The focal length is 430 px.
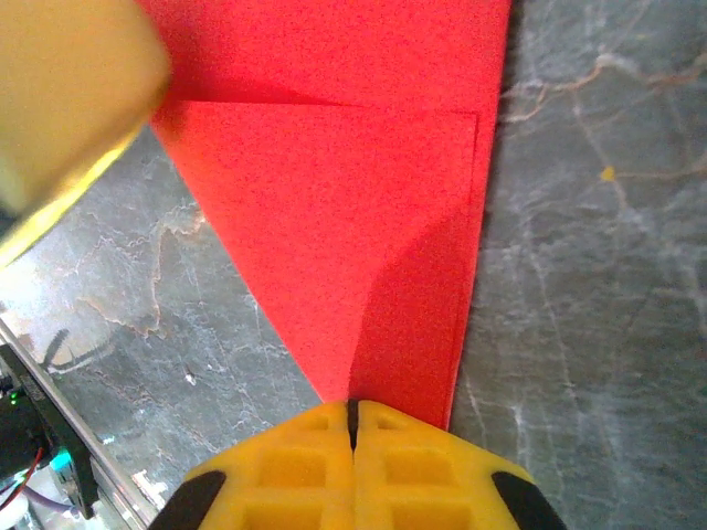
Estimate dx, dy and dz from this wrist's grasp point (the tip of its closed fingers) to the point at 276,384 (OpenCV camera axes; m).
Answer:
(-0.022, -0.002, 0.021)

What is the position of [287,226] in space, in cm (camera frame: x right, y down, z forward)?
(-1.4, -0.7, 8.8)

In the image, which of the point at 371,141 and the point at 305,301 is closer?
the point at 371,141

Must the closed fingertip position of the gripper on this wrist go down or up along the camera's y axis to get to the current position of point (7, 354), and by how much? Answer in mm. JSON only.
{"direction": "down", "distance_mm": 52}

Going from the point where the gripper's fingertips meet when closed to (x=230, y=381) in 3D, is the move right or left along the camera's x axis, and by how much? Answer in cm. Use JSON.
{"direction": "left", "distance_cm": 3.9}

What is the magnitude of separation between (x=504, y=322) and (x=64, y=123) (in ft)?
0.26

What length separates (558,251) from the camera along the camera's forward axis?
0.192 ft

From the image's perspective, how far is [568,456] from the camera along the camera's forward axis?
65 millimetres

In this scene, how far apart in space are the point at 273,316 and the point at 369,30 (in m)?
0.06

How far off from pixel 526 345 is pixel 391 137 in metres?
0.04

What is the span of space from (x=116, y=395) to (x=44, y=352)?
0.14 m

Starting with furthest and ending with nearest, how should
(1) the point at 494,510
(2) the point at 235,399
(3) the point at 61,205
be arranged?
(2) the point at 235,399, (3) the point at 61,205, (1) the point at 494,510

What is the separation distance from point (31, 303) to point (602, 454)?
34.6cm

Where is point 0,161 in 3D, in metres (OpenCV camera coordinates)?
(-0.054, -0.015, 0.065)

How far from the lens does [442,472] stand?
2.77 inches

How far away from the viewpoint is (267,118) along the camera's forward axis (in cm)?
8.3

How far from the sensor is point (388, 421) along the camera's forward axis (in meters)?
0.08

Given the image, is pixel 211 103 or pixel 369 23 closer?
pixel 369 23

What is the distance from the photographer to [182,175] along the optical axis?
0.11 metres

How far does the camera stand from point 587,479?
0.06 meters

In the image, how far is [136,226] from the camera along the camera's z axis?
14.6 cm

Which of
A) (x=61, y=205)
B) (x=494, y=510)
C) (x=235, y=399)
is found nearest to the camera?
(x=494, y=510)

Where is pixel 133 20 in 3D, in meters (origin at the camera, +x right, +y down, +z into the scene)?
(-0.040, -0.043, 0.077)

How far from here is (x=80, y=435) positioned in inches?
12.18

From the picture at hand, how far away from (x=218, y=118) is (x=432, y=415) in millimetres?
74

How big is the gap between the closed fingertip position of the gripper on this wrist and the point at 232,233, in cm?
5.2

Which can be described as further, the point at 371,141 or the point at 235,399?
the point at 235,399
